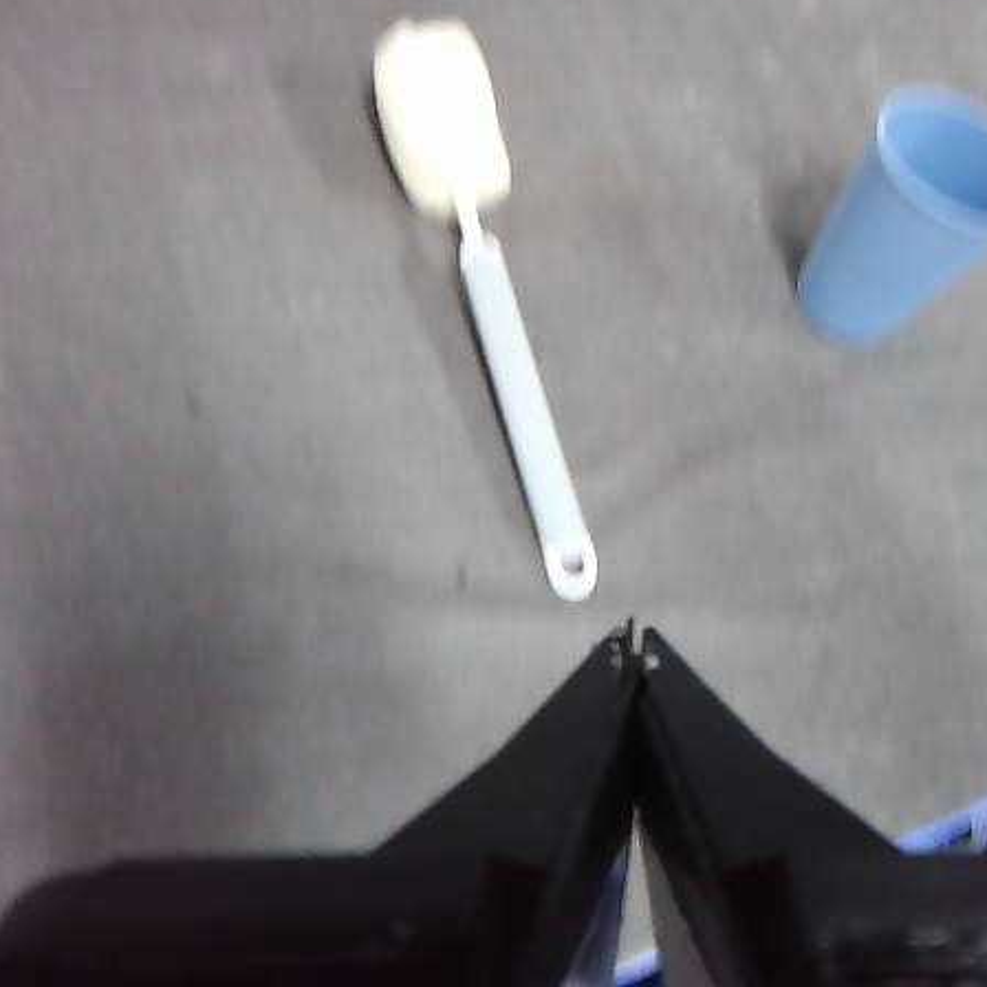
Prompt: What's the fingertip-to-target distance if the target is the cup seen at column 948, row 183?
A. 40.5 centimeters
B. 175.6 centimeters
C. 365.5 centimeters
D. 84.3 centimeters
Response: A.

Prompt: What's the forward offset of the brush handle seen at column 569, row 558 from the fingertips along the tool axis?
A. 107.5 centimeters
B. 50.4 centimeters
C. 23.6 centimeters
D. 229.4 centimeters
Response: C.

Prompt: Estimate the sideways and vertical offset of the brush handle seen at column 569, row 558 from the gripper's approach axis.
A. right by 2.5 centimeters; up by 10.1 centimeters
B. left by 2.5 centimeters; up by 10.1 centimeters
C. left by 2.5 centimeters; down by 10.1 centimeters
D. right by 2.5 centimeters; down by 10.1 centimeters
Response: C.

